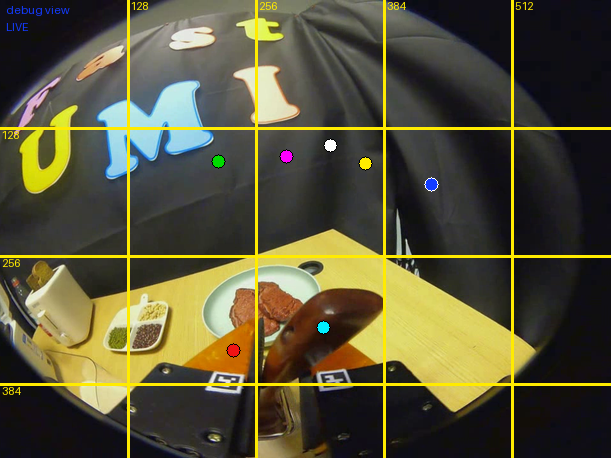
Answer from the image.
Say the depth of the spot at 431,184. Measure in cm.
55.5
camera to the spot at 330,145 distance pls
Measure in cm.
62.9
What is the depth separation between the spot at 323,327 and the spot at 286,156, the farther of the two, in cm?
52.9
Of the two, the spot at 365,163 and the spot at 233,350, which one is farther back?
spot at 365,163
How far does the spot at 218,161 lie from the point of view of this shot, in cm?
51.1
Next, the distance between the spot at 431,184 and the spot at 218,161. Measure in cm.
65.5
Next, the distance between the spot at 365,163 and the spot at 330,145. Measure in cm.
13.8
